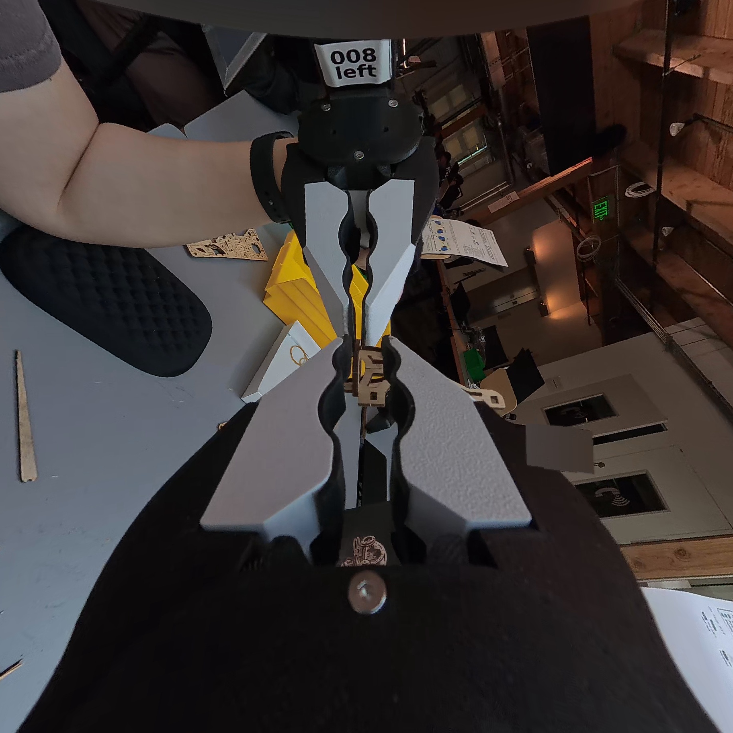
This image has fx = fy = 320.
### From the camera, how far is the spot at <507, 719> in meters?
0.039 m.

### Of the spot at <269, 70> and the spot at <560, 145>, which has the smaller depth?
The spot at <269, 70>.

### How much is the distance from the spot at <560, 145> to the spot at <507, 719> in meters?
5.921 m.

